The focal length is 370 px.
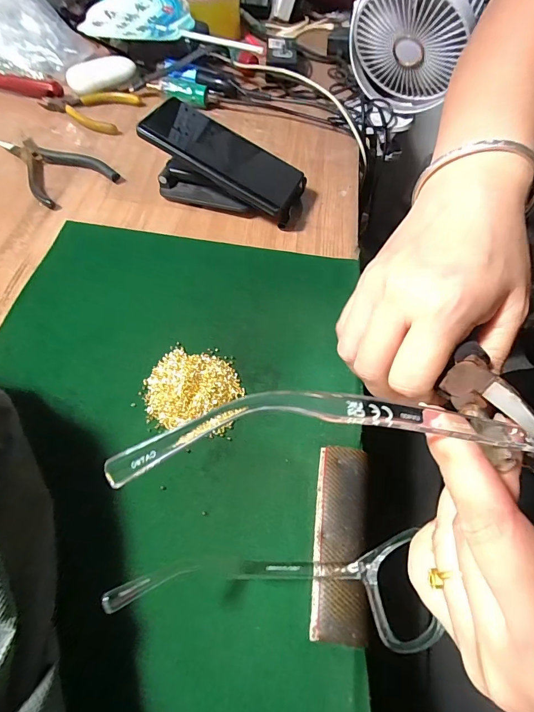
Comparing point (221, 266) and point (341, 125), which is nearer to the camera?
point (221, 266)

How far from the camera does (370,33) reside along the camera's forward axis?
0.443 metres

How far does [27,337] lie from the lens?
323 mm

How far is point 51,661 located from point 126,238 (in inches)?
13.37

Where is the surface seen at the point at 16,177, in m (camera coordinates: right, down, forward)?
(-0.285, -0.203, 0.422)

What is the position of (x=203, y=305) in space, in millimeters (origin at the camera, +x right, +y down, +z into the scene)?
(-60, -48, 348)

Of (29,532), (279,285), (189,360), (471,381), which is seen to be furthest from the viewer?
(279,285)

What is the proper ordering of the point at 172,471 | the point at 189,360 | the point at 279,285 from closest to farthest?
1. the point at 172,471
2. the point at 189,360
3. the point at 279,285

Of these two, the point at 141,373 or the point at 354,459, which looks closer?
the point at 354,459

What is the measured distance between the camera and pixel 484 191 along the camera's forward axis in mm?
161

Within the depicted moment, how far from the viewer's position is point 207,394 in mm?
292

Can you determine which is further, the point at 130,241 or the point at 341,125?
the point at 341,125

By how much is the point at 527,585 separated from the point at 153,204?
433mm

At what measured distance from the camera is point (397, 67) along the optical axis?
46.9 centimetres

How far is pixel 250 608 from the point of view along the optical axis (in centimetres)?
23.3

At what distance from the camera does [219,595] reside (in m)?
0.236

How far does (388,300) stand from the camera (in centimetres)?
16.6

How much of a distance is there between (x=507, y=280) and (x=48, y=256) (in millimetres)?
391

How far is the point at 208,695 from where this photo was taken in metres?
0.215

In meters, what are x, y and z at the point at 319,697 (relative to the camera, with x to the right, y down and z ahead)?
(0.030, 0.195, 0.213)

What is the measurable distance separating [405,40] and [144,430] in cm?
51.9

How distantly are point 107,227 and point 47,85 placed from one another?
275 millimetres

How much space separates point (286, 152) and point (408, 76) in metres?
0.188
